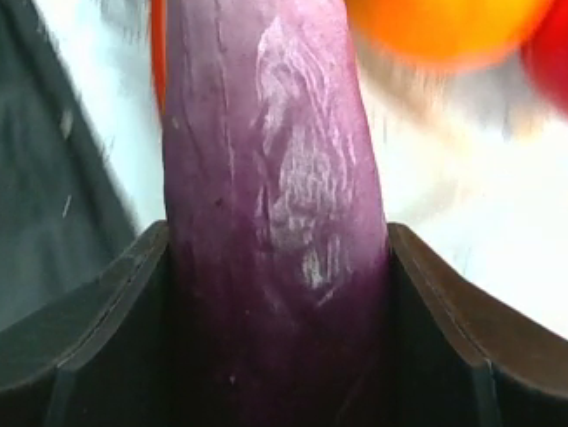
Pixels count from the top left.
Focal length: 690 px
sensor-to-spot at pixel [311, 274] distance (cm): 11.5
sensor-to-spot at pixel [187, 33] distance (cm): 12.0
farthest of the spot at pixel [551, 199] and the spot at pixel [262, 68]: spot at pixel [551, 199]
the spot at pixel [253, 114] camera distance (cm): 11.6
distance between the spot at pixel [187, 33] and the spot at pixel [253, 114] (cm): 2.0
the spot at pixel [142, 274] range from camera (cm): 11.1
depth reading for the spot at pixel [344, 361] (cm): 11.6
